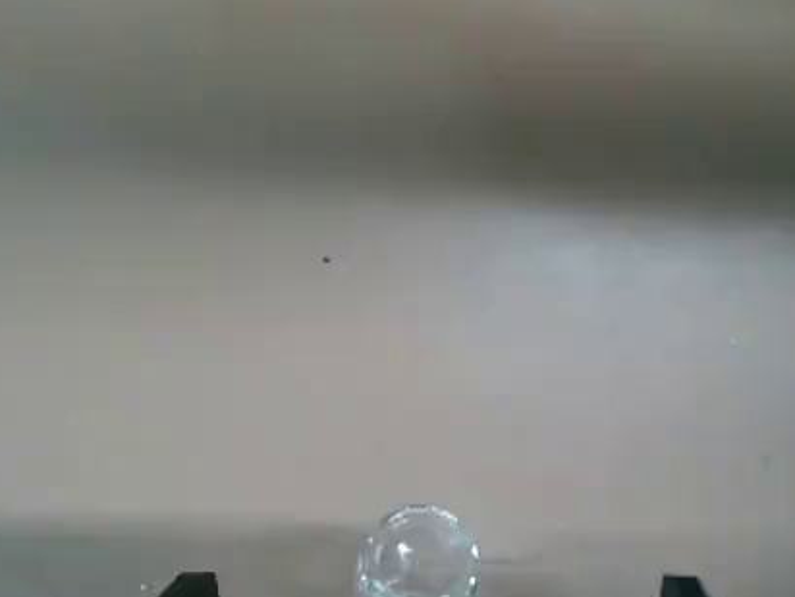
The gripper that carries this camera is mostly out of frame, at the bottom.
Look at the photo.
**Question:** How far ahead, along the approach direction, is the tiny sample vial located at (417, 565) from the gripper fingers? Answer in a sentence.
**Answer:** Along where the gripper points, the separation between its tips and the tiny sample vial located at (417, 565) is 1.0 centimetres.

